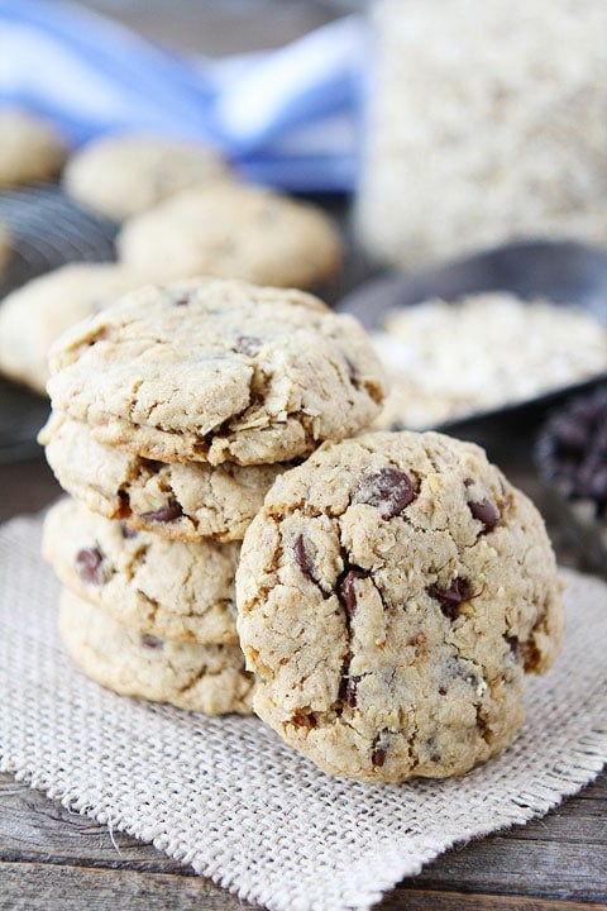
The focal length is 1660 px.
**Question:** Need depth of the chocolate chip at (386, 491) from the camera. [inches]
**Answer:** 14.0 inches

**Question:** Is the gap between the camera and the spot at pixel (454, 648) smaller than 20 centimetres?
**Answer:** no

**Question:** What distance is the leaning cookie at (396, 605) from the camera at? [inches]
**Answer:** 13.8 inches

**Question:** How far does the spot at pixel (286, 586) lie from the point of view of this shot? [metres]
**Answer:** 0.344 metres

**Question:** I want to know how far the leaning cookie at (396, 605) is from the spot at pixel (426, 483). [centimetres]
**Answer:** 2.8 centimetres

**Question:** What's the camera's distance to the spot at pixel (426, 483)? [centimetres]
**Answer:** 35.8 centimetres

